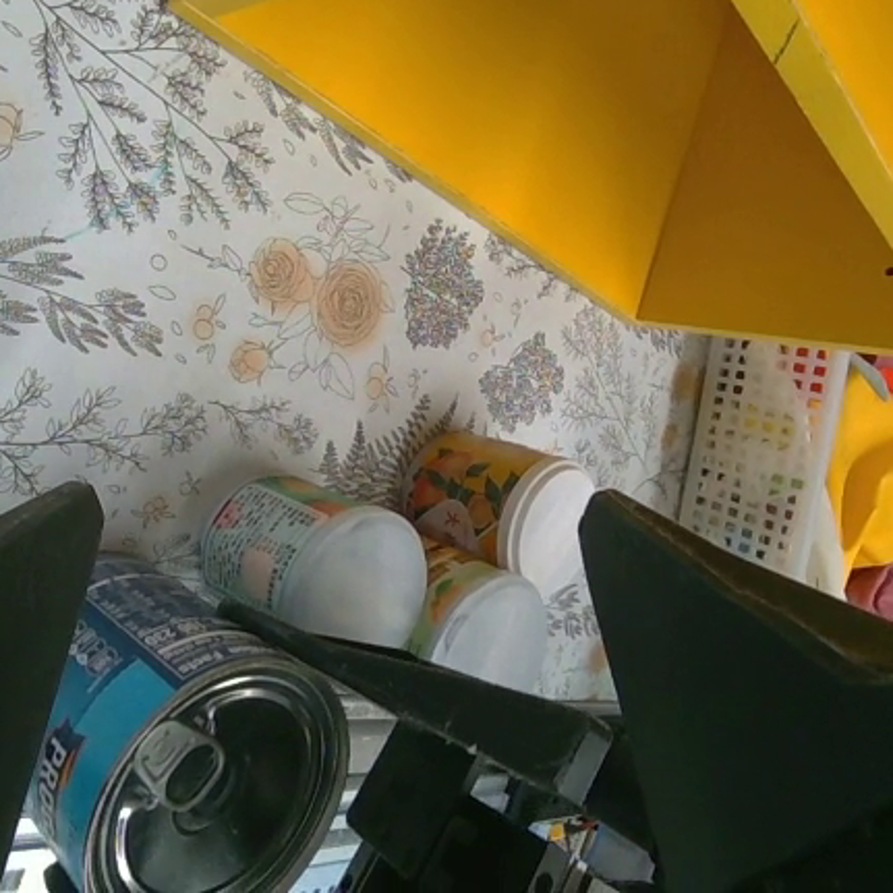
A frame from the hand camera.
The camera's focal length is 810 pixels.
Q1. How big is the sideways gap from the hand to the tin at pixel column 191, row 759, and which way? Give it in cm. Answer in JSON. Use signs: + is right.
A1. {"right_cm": -4}

